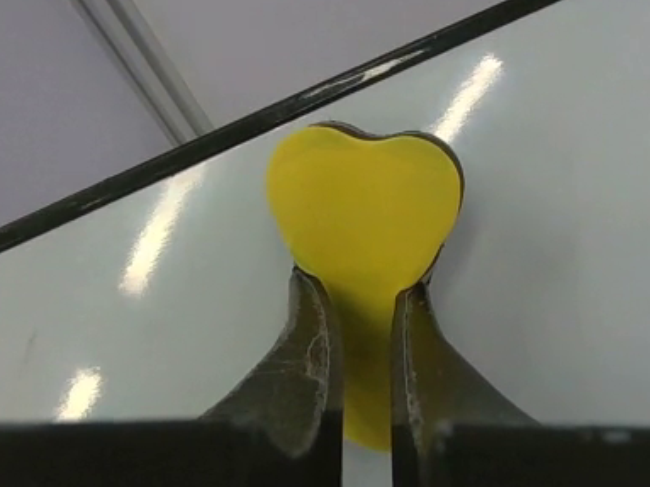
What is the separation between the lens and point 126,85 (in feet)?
1.825

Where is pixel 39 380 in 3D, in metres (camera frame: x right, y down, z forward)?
(-0.073, 0.035, 0.178)

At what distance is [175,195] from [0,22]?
383mm

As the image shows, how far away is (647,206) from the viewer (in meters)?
0.166

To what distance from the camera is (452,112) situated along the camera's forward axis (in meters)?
0.169

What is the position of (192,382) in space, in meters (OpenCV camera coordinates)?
(-0.034, 0.035, 0.176)

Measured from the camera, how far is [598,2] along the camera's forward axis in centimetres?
16.5

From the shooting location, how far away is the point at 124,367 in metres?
0.177

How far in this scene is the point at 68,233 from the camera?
17.5cm

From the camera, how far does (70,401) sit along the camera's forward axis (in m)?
0.177

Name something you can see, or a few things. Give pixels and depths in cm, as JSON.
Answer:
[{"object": "eraser", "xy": [360, 211], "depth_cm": 12.9}]

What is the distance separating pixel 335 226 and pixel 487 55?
0.071m

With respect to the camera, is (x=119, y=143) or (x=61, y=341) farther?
(x=119, y=143)

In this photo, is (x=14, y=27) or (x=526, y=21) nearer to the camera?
(x=526, y=21)

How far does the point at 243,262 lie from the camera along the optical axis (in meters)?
0.174

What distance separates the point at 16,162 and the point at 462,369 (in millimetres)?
481

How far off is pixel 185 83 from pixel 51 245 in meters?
0.415

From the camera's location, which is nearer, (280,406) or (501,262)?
(280,406)
